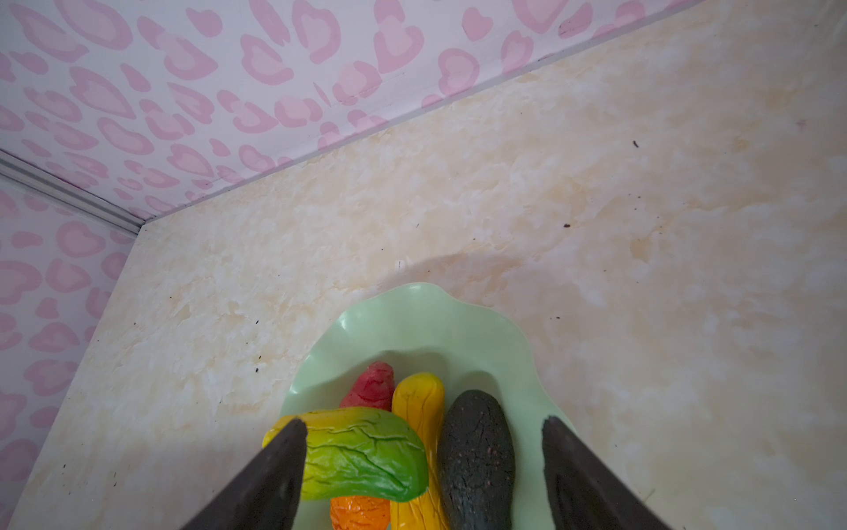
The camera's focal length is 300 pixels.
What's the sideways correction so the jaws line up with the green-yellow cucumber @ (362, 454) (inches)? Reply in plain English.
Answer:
It comes to 1.3 inches left.
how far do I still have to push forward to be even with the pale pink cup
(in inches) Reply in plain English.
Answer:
This photo doesn't show any pale pink cup.
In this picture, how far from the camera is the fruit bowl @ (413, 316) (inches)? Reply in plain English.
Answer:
I'd say 9.7 inches.
